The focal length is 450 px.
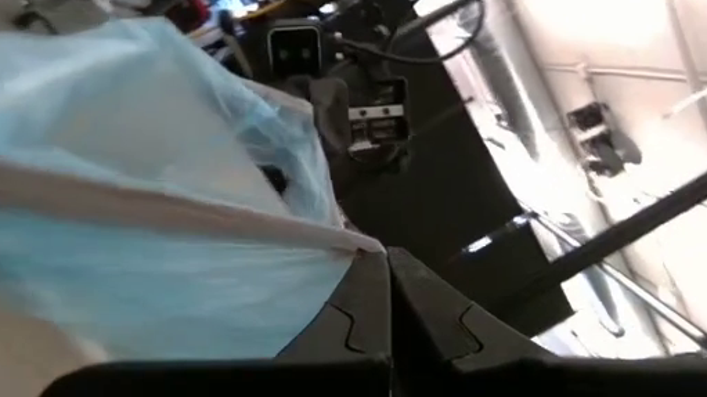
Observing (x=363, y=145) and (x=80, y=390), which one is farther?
(x=363, y=145)

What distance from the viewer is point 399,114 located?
0.40m

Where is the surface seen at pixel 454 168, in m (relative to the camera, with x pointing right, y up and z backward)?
(0.574, 0.175, -2.567)

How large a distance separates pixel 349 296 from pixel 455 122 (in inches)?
100.85

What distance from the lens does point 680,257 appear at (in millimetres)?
3773

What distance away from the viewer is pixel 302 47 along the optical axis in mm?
387

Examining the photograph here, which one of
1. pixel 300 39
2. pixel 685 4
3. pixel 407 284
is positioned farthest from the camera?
pixel 685 4

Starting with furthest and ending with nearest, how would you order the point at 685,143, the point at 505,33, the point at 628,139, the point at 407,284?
1. the point at 505,33
2. the point at 628,139
3. the point at 685,143
4. the point at 407,284

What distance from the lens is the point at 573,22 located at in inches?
132.85

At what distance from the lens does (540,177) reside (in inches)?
180.72

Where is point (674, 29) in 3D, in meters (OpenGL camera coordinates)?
(1.840, 0.969, -2.558)

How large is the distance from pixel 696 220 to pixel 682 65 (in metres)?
1.31

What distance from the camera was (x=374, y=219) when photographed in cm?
254.7

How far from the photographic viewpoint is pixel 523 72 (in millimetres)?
4208

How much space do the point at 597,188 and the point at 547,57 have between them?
4.380 ft

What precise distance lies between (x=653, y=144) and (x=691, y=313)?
181.0 cm

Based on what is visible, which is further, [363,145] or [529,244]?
[529,244]

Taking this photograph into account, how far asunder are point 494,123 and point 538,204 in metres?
0.95

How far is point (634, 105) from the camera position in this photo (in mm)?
3268

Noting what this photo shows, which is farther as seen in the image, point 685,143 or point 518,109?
point 518,109

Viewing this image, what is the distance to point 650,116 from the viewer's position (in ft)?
10.42

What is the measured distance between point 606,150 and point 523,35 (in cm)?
130.7

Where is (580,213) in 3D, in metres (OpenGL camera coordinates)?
(2.188, -0.145, -4.352)
